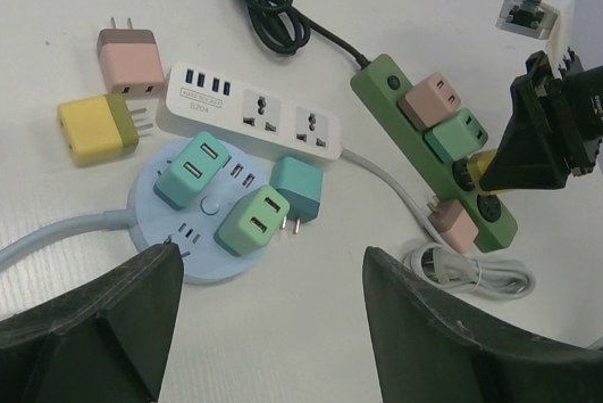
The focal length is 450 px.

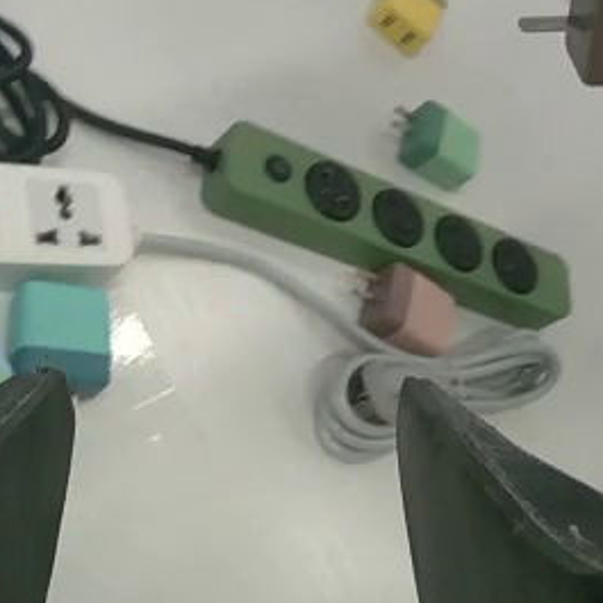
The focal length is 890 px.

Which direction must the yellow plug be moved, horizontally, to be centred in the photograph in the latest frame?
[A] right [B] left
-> B
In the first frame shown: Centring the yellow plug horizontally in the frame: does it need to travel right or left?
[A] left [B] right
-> B
